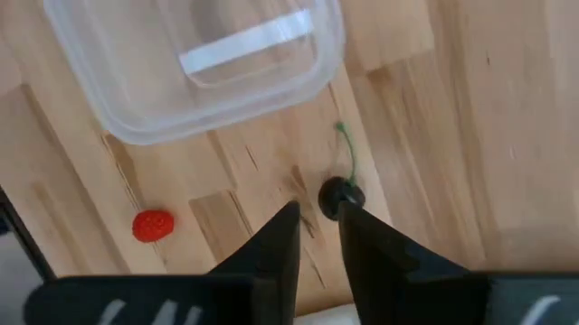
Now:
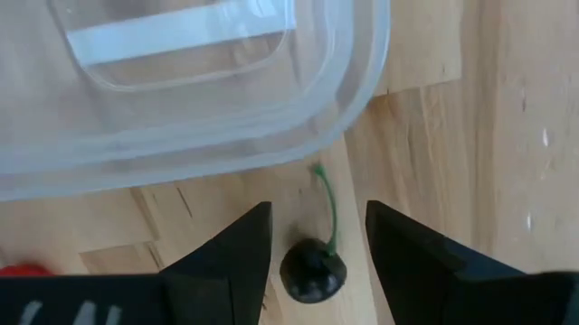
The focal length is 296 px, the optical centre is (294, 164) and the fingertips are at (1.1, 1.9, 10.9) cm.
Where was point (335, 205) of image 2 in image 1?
[353, 150]
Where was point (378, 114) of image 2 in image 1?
[378, 83]
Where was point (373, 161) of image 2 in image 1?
[377, 115]
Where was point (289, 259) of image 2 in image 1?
[323, 192]
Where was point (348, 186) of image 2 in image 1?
[362, 135]
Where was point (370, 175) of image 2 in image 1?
[377, 125]
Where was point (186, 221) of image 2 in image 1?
[254, 173]
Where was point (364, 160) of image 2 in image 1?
[371, 115]
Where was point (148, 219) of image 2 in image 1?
[228, 171]
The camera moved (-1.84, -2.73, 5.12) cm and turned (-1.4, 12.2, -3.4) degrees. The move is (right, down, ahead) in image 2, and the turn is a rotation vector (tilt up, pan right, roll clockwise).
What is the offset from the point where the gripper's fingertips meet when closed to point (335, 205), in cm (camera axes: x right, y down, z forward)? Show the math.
Same point in image 1: (353, 150)
Lens distortion: small
Without the rotation = (353, 150) rotated by (1.4, -12.2, 3.4) degrees = (290, 145)
Parallax in y = 145 - 205 = -60 px
Pixels from centre = 145 - 164 = -19 px
Depth = (focal length * move down - pixels from centre * move ahead) / parallax = (296 * (-2.73) - (-19) * 5.12) / (-60) = (-808.08 - (-97.28)) / (-60) = -710.8 / (-60) = 11.8 cm
Right of the camera = (x - centre x) * depth / focal length = (335 - 294) * 11.8 / 296 = 1.6 cm
Down from the camera = (y - centre y) * depth / focal length = (205 - 164) * 11.8 / 296 = 1.6 cm
From the fingertips = (right, down, depth) - fingertips = (1.6, 1.6, 11.8) - (1.1, 1.9, 10.9) = (0.5, -0.3, 0.9) cm
If I closed now, would that point be between the fingertips? maybe
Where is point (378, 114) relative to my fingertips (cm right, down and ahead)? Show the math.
Same point in image 1: (378, 83)
Lens distortion: small
Without the rotation = (378, 83) rotated by (1.4, -12.2, 3.4) degrees = (318, 82)
Parallax in x = 318 - 378 = -60 px
Pixels from centre = 318 - 294 = 24 px
Depth = (focal length * move right - pixels from centre * move ahead) / parallax = (296 * (-1.84) - 24 * 5.12) / (-60) = (-544.64 - 122.88) / (-60) = -667.52 / (-60) = 11.1 cm
Right of the camera = (x - centre x) * depth / focal length = (378 - 294) * 11.1 / 296 = 3.1 cm
Down from the camera = (y - centre y) * depth / focal length = (114 - 164) * 11.1 / 296 = -1.9 cm
From the fingertips = (right, down, depth) - fingertips = (3.1, -1.9, 11.1) - (1.1, 1.9, 10.9) = (2.0, -3.8, 0.2) cm
If I closed now, would that point be between the fingertips? no
